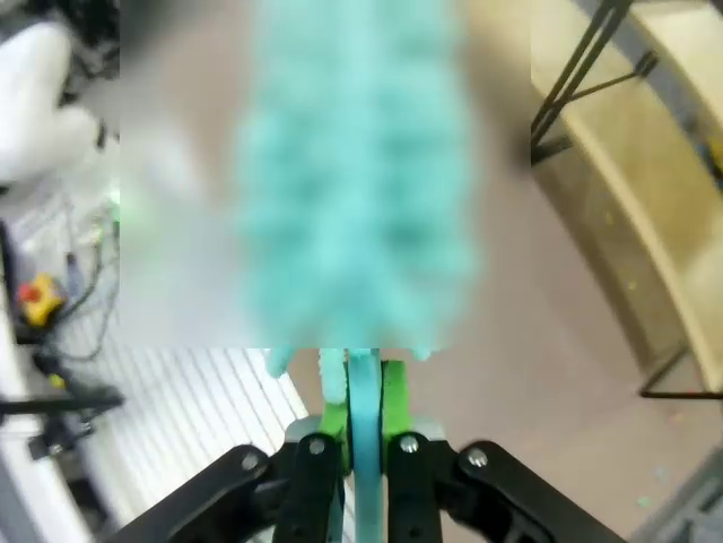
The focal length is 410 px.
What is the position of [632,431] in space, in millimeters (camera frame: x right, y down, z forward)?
(407, 228, 490)

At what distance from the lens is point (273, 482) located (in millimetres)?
93

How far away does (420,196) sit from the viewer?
9.8cm

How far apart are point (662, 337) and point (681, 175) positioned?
0.853 feet

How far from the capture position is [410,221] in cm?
9.8

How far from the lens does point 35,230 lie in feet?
2.398

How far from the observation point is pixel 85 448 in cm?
63.5

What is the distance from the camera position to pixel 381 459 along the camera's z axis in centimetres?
11.1

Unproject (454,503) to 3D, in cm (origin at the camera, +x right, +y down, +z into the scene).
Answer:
(2.4, 5.7, 9.2)

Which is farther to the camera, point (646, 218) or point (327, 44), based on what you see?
point (646, 218)

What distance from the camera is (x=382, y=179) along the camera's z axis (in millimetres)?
97

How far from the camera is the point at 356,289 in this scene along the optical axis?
102 millimetres

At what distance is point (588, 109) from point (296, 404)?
616 millimetres

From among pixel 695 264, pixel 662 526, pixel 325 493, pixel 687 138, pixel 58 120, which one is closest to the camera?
pixel 325 493

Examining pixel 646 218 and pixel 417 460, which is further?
pixel 646 218

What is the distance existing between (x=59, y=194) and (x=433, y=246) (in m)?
0.980

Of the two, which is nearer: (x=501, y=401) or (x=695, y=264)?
(x=695, y=264)

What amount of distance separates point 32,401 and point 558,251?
729mm

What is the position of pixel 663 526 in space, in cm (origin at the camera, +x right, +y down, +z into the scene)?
(55.6, 45.3, 49.7)

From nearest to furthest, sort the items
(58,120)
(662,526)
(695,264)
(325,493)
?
(325,493), (695,264), (58,120), (662,526)

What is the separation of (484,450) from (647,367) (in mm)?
586

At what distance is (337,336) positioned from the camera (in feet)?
0.354

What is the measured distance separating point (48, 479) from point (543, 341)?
2.893 ft
